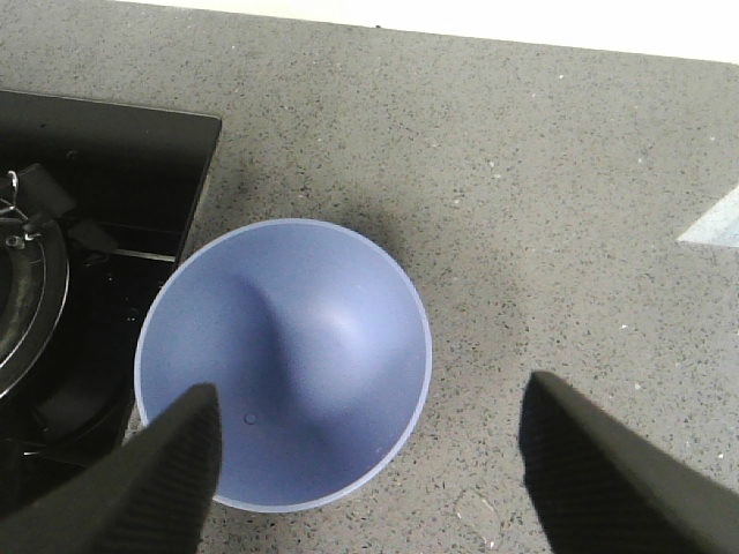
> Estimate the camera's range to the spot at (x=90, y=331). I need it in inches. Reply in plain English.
Roughly 14.4 in from the viewpoint.
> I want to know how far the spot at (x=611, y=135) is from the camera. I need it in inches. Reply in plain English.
16.6 in or so.
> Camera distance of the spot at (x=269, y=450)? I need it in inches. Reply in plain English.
Estimated at 12.3 in.
